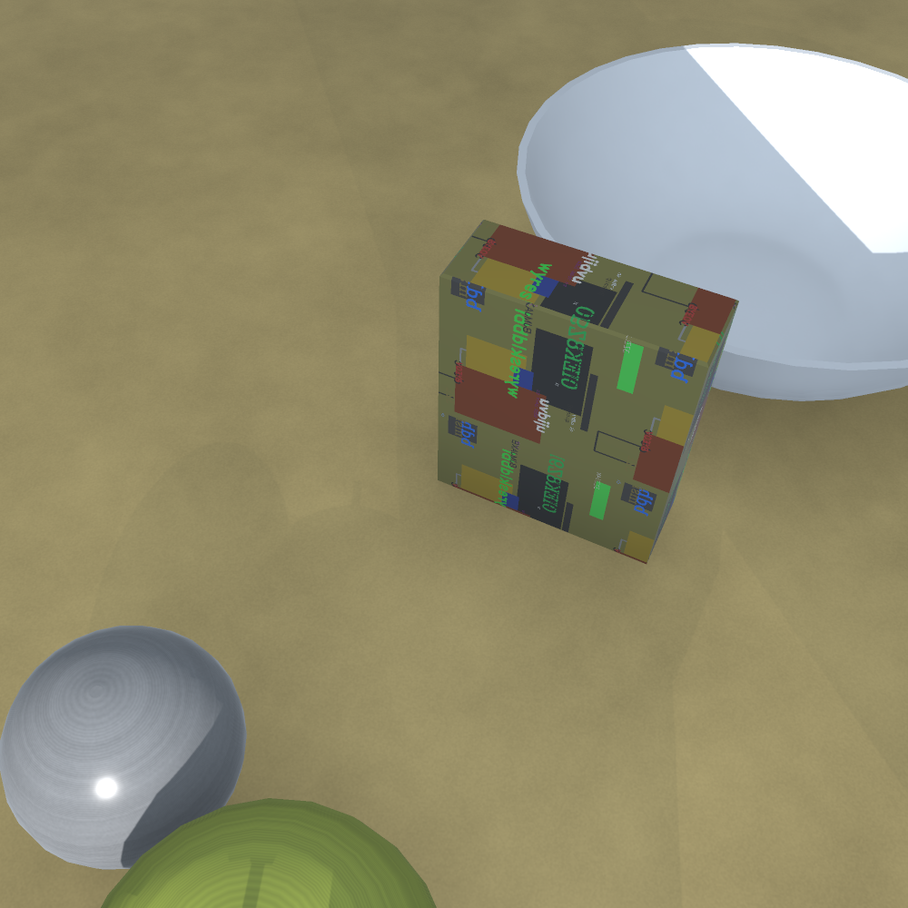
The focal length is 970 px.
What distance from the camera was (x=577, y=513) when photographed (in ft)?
0.992

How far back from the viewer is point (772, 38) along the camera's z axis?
0.519 m

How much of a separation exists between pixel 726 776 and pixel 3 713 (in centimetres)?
20.1

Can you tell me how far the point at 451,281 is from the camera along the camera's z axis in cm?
25.5

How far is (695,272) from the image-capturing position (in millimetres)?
389

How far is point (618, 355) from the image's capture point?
24.7 cm

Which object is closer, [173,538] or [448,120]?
[173,538]

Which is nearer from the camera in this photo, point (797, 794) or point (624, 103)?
point (797, 794)

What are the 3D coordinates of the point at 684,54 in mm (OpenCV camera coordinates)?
(94, -163, 395)

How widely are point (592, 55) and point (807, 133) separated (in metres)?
0.145

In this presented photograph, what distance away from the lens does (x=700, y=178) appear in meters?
0.412

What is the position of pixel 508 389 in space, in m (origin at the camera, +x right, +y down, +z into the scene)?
(0.015, -0.018, 0.276)

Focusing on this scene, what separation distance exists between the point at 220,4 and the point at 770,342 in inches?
14.23

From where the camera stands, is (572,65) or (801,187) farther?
(572,65)

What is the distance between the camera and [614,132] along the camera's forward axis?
396 millimetres

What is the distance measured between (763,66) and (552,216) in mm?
121

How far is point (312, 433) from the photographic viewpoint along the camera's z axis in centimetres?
33.8
